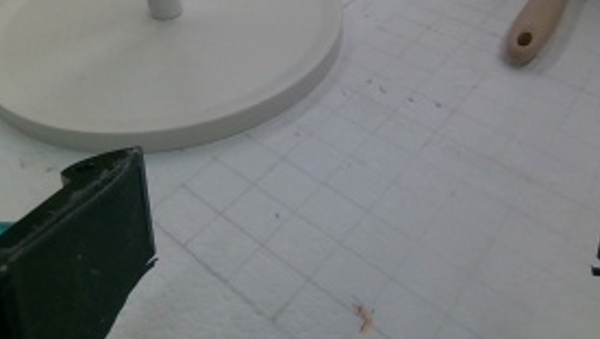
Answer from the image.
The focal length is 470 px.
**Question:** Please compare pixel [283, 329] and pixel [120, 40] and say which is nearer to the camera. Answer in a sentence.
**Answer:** Depth-wise, of pixel [283, 329] and pixel [120, 40], the nearer is pixel [283, 329].

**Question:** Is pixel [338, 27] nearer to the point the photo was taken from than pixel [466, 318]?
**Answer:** No.

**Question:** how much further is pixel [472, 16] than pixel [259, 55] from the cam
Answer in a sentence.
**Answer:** Pixel [472, 16] is farther from the camera than pixel [259, 55] by 0.053 meters.

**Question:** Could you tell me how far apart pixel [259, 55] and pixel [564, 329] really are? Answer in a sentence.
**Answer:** Taking depth into account, pixel [259, 55] and pixel [564, 329] are 0.188 meters apart.

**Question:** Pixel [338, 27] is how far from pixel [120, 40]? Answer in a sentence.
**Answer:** Pixel [338, 27] lies at a distance from pixel [120, 40] of about 0.123 meters.

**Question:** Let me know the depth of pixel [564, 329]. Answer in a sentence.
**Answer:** The distance between the camera and pixel [564, 329] comes out to 0.163 meters.

